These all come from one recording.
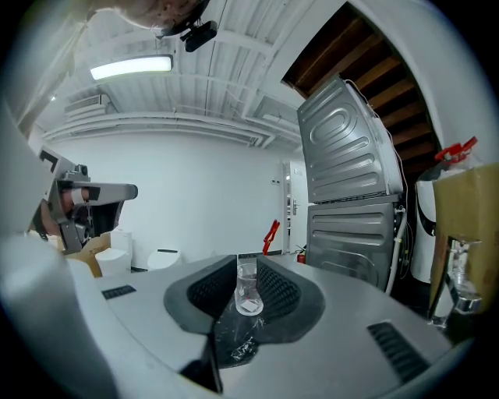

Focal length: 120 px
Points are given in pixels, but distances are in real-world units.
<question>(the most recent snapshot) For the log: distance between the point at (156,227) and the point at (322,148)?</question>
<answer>The estimated distance from the point at (322,148) to the point at (156,227) is 7.6 feet.</answer>
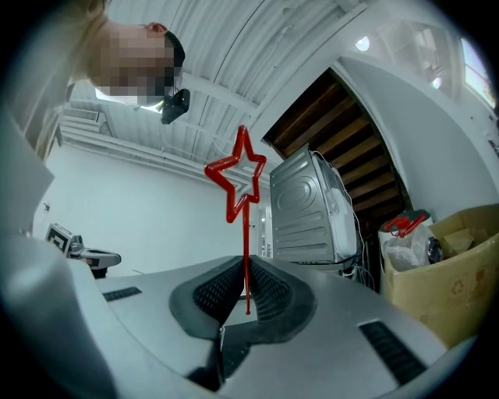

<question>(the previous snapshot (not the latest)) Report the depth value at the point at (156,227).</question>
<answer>The camera's distance to the point at (156,227) comes out to 5.3 feet.</answer>
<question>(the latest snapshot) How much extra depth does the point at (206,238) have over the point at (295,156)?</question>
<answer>Relative to the camera, the point at (206,238) is deeper than the point at (295,156) by 3.6 feet.</answer>
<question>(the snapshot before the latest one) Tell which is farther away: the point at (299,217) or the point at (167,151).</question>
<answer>Of the pair the point at (299,217) and the point at (167,151), the one farther out is the point at (299,217).</answer>
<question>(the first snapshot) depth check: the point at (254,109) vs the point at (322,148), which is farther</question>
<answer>Of the point at (254,109) and the point at (322,148), the one sitting further away is the point at (254,109).</answer>
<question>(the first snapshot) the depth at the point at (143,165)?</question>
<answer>Measured from the camera, the point at (143,165) is 5.3 feet away.</answer>
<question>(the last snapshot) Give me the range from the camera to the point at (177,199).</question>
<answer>The range from the camera to the point at (177,199) is 6.4 feet.</answer>
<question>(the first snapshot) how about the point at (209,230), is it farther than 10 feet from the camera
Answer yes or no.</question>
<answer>No.</answer>
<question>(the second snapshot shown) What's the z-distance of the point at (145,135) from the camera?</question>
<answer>Along the camera's viewing axis, the point at (145,135) is 5.2 feet out.</answer>
